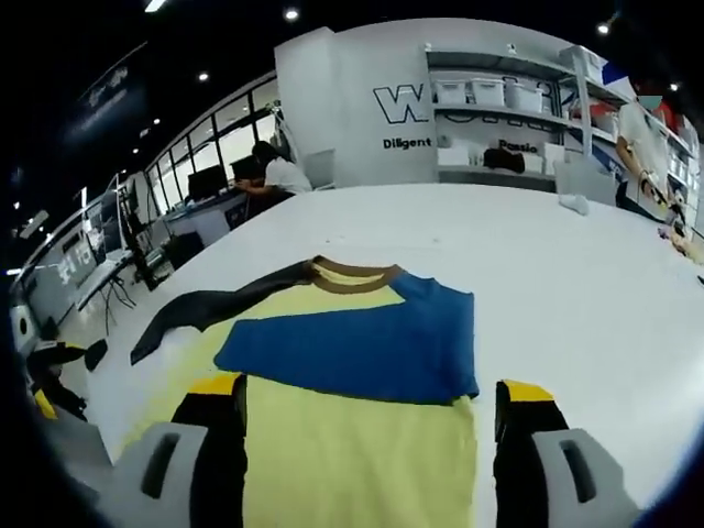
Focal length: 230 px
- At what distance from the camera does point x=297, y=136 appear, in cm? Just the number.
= 214.6
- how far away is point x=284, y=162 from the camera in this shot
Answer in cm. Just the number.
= 182.8
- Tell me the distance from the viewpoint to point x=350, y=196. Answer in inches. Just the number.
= 33.9
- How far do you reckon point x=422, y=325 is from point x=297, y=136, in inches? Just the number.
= 102.6
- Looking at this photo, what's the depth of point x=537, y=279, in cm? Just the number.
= 27.9
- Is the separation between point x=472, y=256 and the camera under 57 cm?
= Yep
